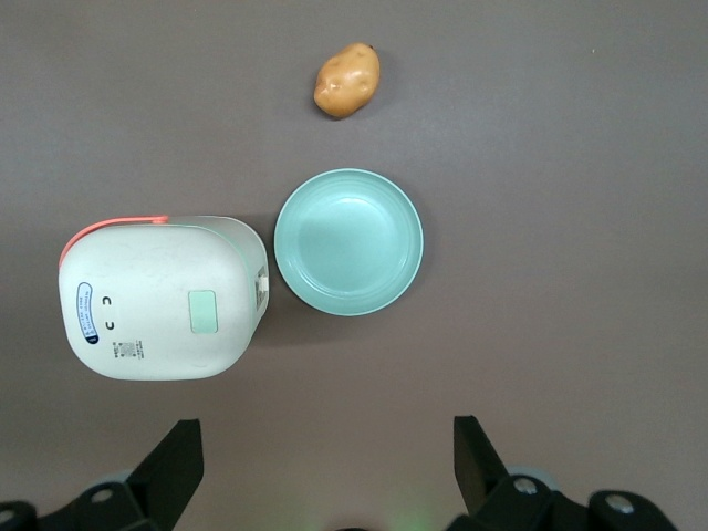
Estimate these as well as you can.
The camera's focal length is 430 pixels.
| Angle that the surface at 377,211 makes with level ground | 7 deg |
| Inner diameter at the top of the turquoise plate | 18 cm |
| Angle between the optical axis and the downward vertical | 11 deg |
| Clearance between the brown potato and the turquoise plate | 6 cm |
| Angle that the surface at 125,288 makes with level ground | 2 deg |
